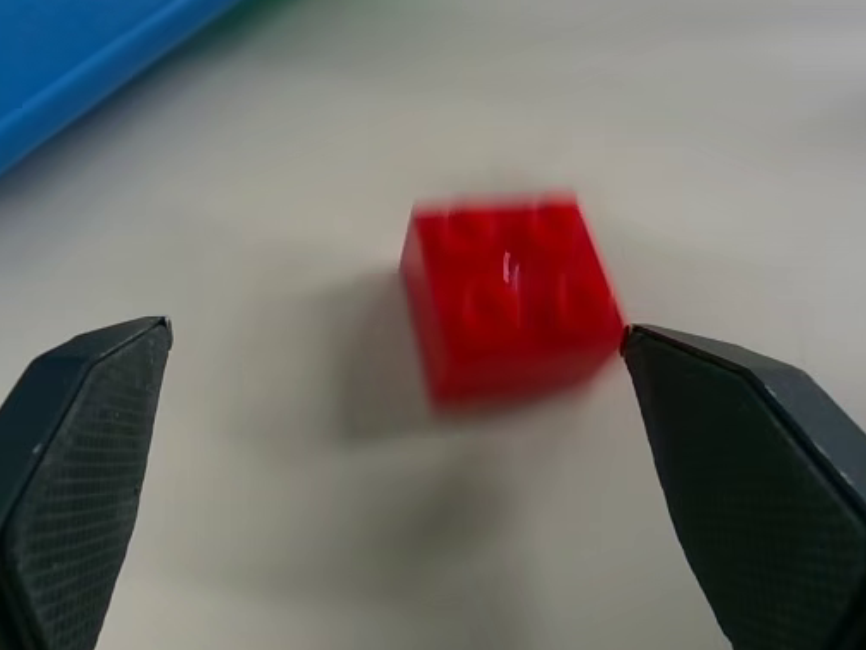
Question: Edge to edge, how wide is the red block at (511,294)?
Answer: Best guess: 1.4 in.

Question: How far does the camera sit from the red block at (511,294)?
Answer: Roughly 4.6 in.

